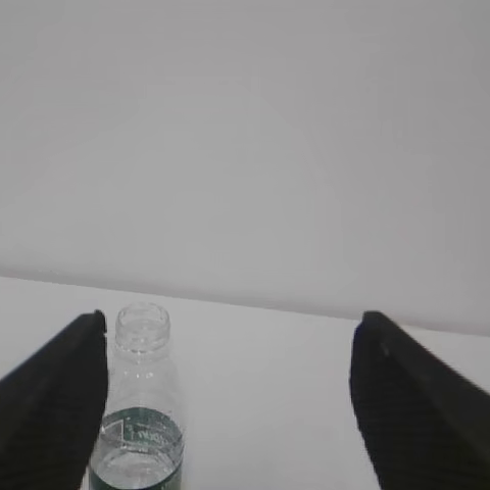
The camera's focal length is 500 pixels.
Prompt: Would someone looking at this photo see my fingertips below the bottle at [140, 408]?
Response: no

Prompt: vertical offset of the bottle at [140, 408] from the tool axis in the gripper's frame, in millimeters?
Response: 136 millimeters down

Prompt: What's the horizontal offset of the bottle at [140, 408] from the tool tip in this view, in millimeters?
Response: 47 millimeters left

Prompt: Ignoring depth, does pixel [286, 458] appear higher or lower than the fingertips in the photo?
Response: lower

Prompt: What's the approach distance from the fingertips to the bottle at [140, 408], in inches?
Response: about 4.5 inches

